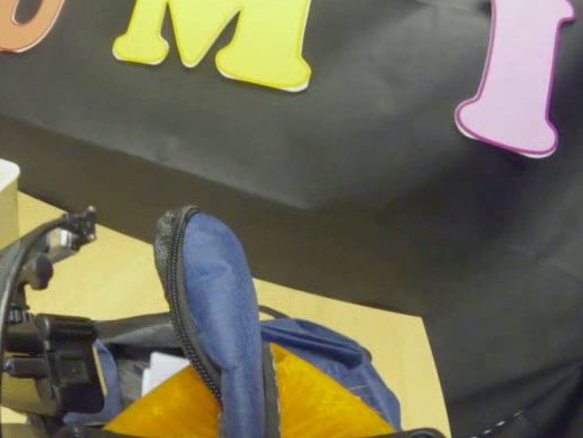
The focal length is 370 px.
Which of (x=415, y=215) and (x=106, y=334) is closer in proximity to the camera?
(x=106, y=334)

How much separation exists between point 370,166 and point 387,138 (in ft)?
0.163

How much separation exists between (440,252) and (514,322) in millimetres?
210

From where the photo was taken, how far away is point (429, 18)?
0.405m

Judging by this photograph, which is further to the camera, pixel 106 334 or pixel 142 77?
pixel 142 77

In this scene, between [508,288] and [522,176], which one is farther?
[508,288]

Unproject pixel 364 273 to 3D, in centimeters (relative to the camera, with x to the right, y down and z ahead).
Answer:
(12.0, 9.9, 58.3)

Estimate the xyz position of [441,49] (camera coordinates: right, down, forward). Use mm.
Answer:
(205, -248, 411)

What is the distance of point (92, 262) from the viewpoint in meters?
0.540

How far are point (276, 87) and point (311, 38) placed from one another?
96mm

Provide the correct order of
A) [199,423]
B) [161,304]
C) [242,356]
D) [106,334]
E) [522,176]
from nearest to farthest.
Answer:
[199,423] < [242,356] < [106,334] < [522,176] < [161,304]

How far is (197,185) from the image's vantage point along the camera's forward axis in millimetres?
565

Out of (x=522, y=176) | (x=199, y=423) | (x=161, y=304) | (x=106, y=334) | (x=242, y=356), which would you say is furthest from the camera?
(x=161, y=304)

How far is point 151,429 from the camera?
0.259 ft

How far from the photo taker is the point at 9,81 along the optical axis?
1.880 feet

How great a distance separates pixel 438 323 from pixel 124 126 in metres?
0.662

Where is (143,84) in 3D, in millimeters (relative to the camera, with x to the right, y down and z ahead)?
(-236, -253, 532)

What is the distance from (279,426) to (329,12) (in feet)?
1.729

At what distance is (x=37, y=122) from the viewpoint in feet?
1.955

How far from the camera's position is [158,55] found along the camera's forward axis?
0.512 metres

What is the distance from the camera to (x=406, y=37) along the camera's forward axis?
0.422m

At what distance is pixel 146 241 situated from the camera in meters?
0.645

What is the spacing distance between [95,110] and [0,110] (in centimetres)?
30.7
